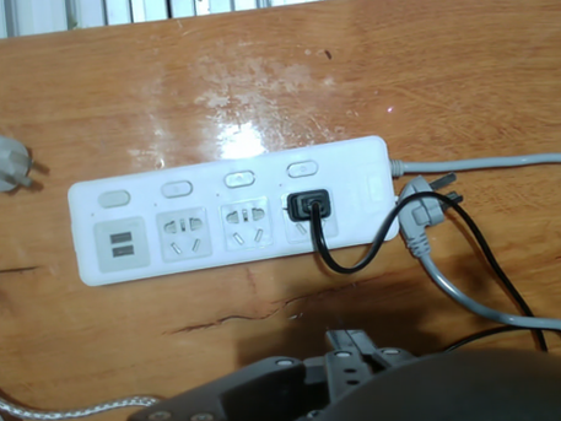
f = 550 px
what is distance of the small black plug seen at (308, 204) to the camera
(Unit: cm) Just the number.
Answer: 36.3
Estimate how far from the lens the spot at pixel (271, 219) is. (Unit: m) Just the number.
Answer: 0.364
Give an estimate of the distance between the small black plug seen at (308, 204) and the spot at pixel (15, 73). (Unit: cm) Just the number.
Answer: 23.1
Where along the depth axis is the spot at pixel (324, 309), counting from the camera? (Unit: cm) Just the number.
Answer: 39.5
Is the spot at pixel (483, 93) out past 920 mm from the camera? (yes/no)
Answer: No
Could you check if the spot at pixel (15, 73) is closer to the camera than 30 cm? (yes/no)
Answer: No
